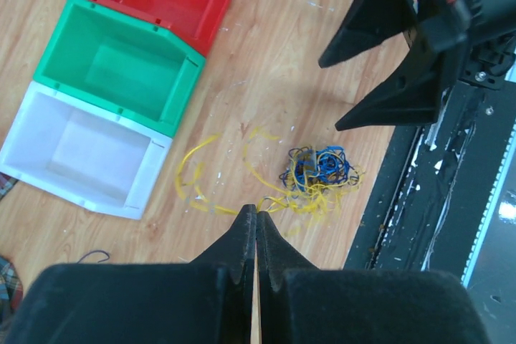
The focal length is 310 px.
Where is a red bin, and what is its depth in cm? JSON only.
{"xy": [190, 17], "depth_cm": 46.4}
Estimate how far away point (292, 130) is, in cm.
45.0
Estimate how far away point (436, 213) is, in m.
0.434
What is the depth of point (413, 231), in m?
0.434
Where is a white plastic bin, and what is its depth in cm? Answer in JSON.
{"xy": [78, 150], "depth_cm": 45.7}
